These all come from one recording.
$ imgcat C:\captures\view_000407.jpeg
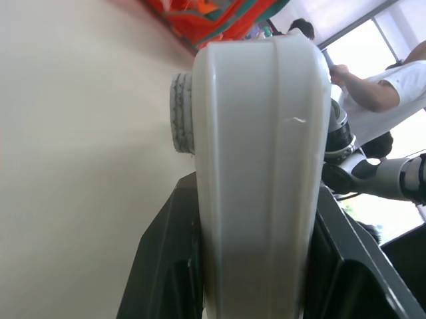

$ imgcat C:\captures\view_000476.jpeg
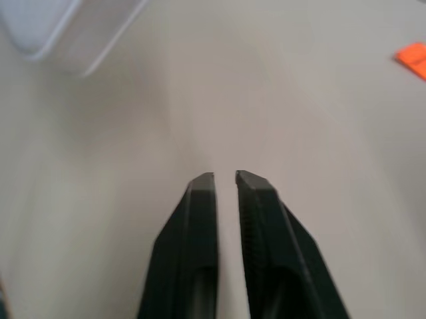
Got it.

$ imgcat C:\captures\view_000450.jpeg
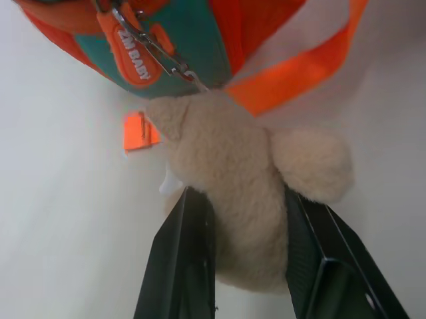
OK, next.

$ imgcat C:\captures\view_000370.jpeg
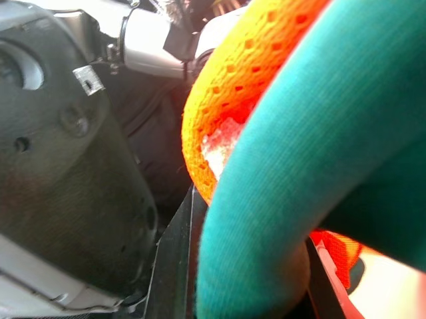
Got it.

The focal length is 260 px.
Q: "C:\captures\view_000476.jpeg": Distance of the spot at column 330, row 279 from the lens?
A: 2.4 inches
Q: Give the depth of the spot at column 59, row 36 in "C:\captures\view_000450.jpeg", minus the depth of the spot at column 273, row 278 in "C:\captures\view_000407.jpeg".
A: 2.4 inches
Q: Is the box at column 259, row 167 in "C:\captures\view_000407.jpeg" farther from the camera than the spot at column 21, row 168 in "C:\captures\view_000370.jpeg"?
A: no
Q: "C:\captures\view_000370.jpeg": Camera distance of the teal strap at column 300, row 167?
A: 1.8 inches
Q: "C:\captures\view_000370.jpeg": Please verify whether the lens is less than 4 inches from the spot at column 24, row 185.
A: no
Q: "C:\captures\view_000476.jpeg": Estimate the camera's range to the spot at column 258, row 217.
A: 2.6 inches
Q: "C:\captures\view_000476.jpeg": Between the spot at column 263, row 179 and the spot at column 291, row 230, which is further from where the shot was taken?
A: the spot at column 263, row 179
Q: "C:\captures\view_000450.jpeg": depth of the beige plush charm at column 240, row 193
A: 3.0 inches
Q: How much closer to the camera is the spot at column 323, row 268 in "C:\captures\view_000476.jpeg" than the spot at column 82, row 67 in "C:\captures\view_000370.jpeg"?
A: 6.1 inches
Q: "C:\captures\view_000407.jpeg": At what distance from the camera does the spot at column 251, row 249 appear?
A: 2.4 inches
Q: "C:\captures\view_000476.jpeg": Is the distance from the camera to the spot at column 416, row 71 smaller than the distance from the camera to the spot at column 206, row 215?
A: no
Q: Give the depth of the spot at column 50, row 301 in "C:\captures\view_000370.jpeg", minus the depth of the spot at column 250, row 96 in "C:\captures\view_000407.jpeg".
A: 5.0 inches
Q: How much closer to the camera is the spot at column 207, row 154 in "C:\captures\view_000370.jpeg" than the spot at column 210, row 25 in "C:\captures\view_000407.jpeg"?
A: 14.6 inches
